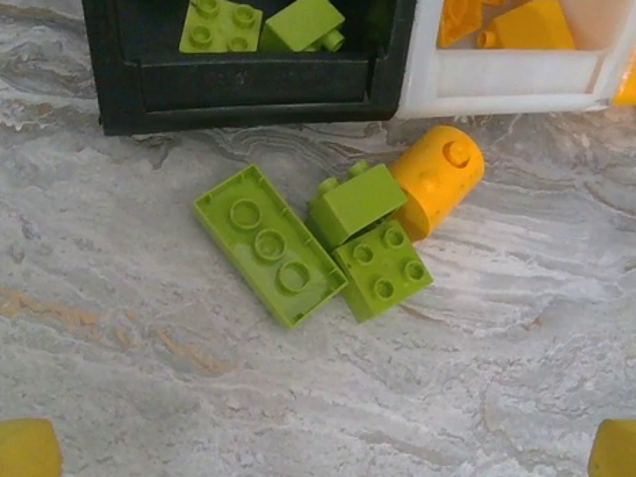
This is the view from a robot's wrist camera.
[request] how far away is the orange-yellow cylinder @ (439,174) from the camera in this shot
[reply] around 227mm
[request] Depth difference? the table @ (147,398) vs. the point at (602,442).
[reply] around 106mm
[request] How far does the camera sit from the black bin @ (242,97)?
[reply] around 208mm
